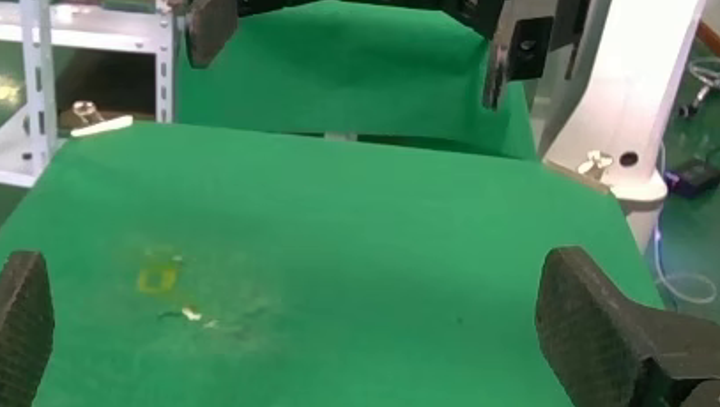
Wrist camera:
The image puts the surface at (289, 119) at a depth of 4.6 feet.
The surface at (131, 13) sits 4.9 feet from the camera.
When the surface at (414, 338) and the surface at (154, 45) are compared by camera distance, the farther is the surface at (154, 45).
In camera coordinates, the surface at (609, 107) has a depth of 6.3 feet.
